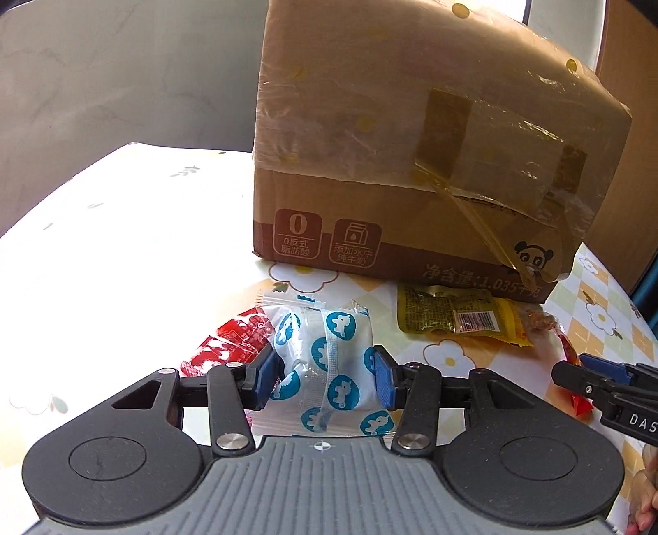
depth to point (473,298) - 24.4 cm
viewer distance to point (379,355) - 12.6 cm
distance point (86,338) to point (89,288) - 5.5 cm
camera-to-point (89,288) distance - 20.3 cm
